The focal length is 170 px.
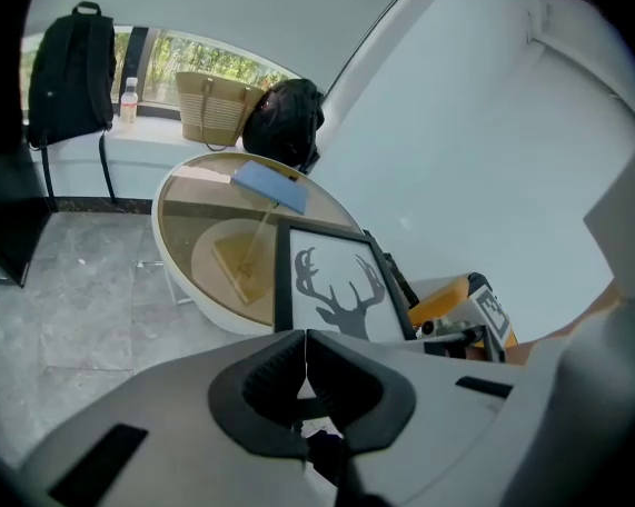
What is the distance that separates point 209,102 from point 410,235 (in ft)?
5.51

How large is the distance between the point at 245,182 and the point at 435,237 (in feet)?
4.96

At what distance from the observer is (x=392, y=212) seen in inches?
59.55

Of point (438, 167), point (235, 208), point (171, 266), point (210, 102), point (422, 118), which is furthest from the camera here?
point (438, 167)

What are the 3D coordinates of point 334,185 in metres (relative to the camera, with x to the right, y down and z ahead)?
(0.105, -0.416, 0.984)

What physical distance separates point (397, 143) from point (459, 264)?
104.9cm

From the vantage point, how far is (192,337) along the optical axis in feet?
1.55

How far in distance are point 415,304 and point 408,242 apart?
0.57m

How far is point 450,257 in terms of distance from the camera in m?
1.23

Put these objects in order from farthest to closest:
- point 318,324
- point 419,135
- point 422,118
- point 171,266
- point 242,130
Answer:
point 419,135 → point 422,118 → point 242,130 → point 171,266 → point 318,324

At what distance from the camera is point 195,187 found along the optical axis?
12.17 inches

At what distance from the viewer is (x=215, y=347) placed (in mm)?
498

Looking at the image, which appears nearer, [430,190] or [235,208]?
[235,208]

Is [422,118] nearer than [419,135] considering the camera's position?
Yes

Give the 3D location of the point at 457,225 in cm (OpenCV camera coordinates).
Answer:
(114.6, -22.3, 116.7)

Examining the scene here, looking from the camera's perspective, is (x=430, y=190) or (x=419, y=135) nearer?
(x=419, y=135)

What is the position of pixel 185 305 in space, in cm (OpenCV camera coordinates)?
(-49.9, 20.2, 52.2)

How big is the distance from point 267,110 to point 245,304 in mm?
680

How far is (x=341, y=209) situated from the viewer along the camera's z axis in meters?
0.67

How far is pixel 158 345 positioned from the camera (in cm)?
38.5

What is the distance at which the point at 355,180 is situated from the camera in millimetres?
1019

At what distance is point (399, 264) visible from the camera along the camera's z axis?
156.5 centimetres

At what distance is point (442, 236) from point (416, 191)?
1.462 feet
